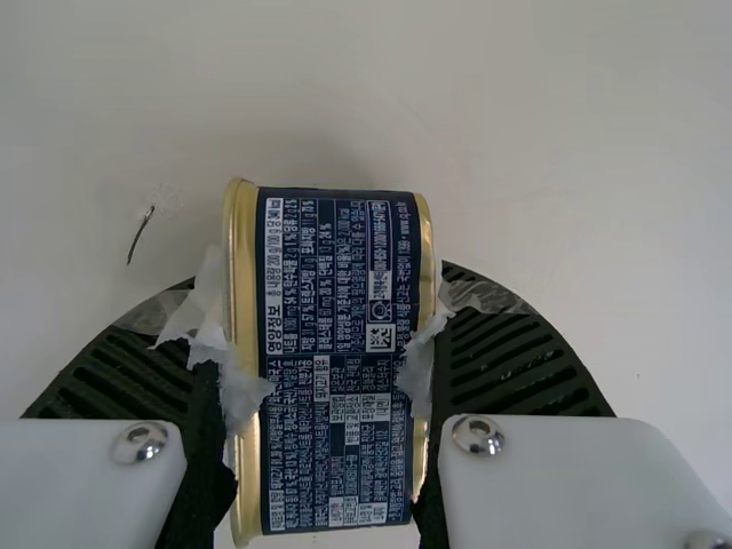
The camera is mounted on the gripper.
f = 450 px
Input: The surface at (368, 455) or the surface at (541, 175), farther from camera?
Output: It's the surface at (541, 175).
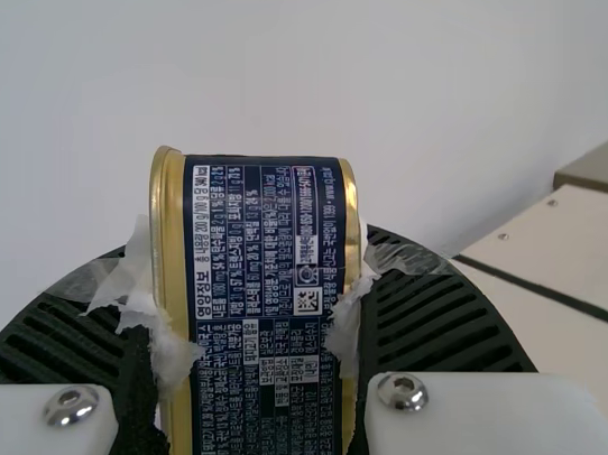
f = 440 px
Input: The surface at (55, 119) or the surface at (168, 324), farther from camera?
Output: It's the surface at (55, 119).
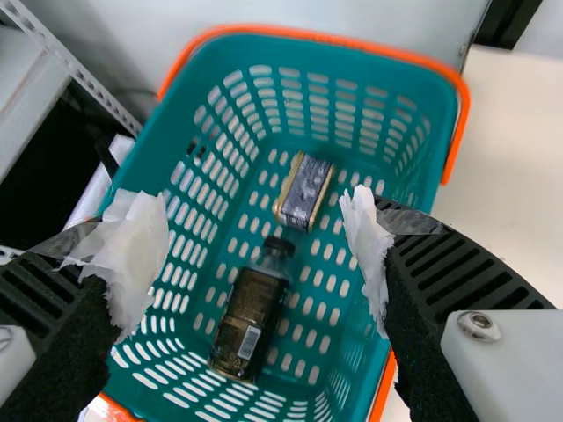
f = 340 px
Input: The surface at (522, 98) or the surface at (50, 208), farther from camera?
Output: It's the surface at (50, 208).
